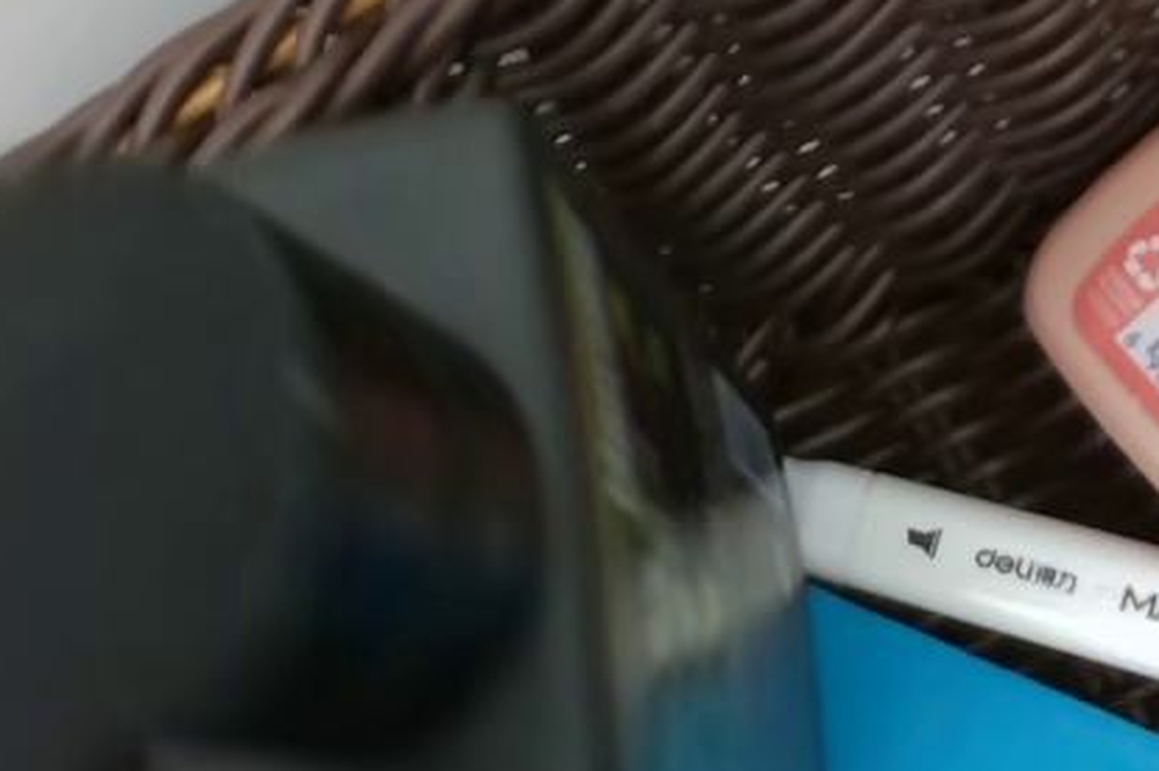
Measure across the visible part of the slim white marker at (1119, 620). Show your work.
Actual size ≈ 1.5 cm
Endpoints: (1108, 664), (1141, 543)
Size in pixels = √((1141 - 1108)² + (664 - 543)²) = 125 px
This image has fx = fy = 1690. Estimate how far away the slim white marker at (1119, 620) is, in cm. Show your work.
Depth = focal length · actual size / size in pixels = 1690 · 1.5 / 125 = 20.3 cm
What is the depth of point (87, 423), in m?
0.084
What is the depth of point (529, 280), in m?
0.123
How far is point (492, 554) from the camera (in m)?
0.104
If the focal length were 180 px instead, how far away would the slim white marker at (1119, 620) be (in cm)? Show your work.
Depth = focal length · actual size / size in pixels = 180 · 1.5 / 125 = 2.2 cm
